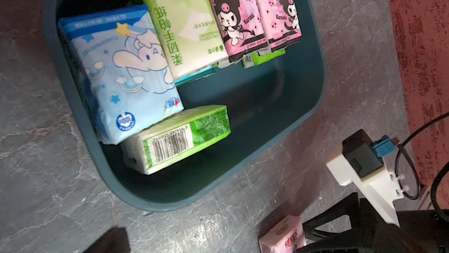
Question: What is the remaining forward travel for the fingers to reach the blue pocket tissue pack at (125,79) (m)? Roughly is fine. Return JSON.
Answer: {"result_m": 0.08}

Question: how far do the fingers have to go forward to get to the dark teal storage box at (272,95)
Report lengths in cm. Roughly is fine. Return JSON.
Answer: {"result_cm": 23}

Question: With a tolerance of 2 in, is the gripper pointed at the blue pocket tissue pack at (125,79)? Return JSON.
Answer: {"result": false}

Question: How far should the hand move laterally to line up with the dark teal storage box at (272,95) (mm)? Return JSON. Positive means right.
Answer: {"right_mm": 25}

